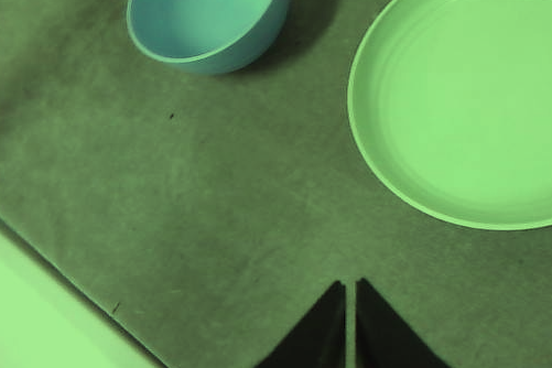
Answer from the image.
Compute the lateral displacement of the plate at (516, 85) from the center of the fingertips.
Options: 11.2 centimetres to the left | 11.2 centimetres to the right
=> 11.2 centimetres to the right
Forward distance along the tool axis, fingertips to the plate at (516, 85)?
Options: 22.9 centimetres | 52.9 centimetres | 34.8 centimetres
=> 22.9 centimetres
